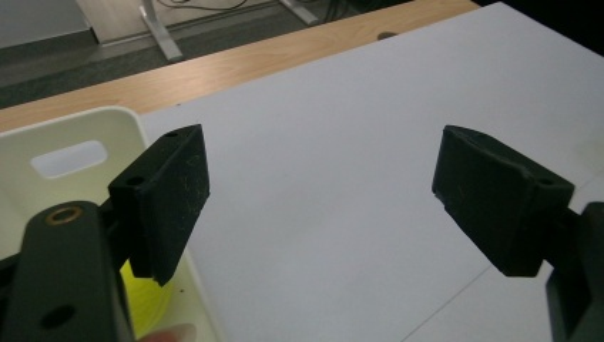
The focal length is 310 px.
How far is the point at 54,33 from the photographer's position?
4.637 ft

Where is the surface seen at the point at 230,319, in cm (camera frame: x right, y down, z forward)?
(-5.0, 10.4, 21.5)

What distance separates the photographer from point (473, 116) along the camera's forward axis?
0.366 m

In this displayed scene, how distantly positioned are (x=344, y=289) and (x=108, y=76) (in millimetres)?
1528

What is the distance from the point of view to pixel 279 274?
0.236 metres

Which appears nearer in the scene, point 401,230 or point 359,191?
point 401,230

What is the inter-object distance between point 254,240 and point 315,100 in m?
0.183

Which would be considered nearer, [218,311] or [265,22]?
[218,311]

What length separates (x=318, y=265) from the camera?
0.243 m

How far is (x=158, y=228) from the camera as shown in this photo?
0.075m

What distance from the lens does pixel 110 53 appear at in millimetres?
1459

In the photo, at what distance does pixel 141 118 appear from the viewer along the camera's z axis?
0.320 metres

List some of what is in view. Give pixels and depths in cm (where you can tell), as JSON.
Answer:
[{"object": "white bin", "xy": [86, 131], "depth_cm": 20.3}, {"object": "yellow ball", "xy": [146, 302]}]

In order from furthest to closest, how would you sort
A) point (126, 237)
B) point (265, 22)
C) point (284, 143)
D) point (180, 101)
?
point (265, 22), point (180, 101), point (284, 143), point (126, 237)

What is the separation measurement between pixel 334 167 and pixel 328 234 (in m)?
0.072

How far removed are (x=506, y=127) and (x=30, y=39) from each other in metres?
1.864

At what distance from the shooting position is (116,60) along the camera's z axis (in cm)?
143.1

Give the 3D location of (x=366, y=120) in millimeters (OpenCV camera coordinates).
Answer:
(72, -57, 345)
